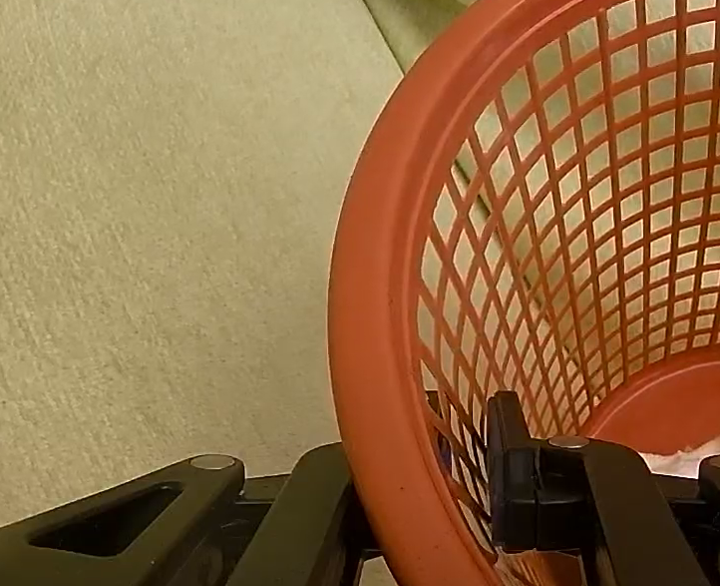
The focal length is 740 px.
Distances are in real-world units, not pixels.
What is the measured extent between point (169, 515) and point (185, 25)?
25.4cm

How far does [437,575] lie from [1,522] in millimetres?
102

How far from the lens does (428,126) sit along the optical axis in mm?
121

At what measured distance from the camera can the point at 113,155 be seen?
0.22 meters

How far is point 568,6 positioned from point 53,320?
0.463ft

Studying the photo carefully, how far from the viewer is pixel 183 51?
0.908 feet

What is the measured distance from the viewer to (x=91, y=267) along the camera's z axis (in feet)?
0.63

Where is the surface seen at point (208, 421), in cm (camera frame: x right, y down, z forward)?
(-4.0, 3.3, 19.0)

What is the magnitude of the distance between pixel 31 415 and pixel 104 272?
0.166 feet

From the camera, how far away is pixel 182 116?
0.838 ft

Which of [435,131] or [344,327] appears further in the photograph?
[435,131]

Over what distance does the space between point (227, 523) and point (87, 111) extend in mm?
178

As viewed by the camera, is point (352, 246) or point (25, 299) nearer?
point (352, 246)

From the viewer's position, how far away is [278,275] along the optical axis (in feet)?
0.80

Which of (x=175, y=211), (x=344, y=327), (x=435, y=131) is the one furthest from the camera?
(x=175, y=211)

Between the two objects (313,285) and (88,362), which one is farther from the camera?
(313,285)

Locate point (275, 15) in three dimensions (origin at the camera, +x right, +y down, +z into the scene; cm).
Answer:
(-4.4, -13.3, 34.6)

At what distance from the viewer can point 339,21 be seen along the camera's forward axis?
15.48 inches

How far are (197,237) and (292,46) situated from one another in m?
0.15

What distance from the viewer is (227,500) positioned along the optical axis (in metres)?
0.09

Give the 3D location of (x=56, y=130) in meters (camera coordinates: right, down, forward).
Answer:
(-0.093, -0.046, 0.210)

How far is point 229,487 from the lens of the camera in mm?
86

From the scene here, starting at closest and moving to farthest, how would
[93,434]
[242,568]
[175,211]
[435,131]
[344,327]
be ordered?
[242,568] → [344,327] → [435,131] → [93,434] → [175,211]
